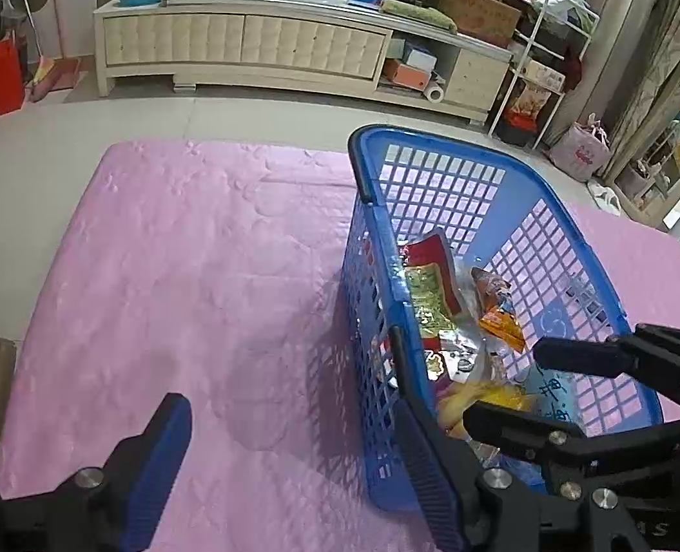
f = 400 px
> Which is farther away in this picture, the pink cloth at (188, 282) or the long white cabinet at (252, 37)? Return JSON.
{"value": "long white cabinet"}
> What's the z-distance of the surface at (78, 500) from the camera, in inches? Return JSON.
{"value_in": 2.2}
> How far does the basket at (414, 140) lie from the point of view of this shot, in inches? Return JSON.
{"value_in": 11.1}
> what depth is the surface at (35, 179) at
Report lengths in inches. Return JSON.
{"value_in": 35.7}
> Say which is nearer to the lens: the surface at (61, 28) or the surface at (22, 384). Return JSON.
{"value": "surface at (22, 384)"}
